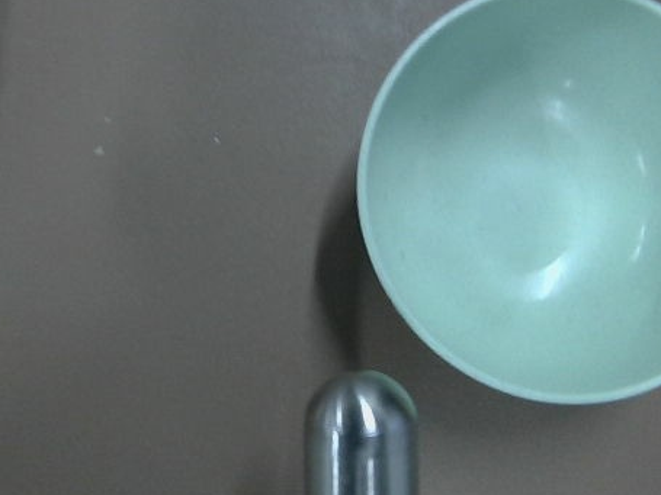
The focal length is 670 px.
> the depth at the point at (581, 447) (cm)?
I'd say 27.8 centimeters.
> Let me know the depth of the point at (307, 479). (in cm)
The camera is 13.7 centimeters from the point at (307, 479).
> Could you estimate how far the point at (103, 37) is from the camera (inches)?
Roughly 10.9 inches from the viewpoint.
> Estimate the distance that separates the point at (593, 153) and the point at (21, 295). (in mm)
approx 237 millimeters
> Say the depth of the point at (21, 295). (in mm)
270 millimeters, roughly.
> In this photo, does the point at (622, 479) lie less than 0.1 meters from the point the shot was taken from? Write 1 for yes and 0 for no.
0
